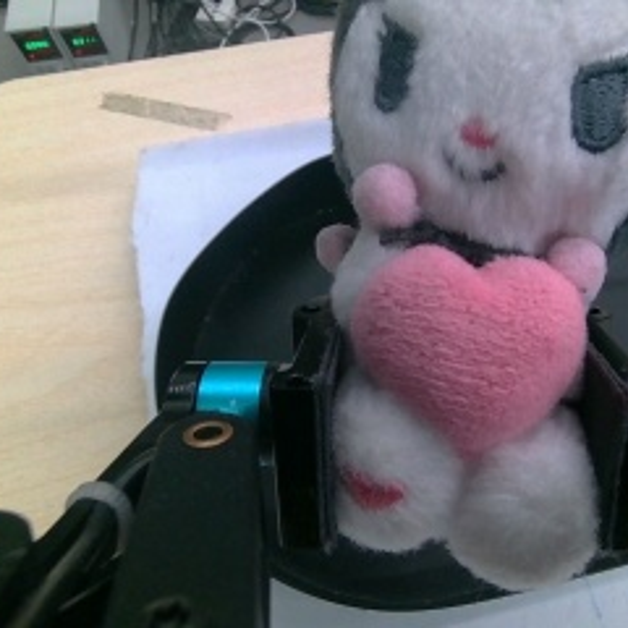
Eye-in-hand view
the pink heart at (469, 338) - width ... 3.1 cm
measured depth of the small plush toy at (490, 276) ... 8.2 cm
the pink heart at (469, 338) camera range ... 7.7 cm
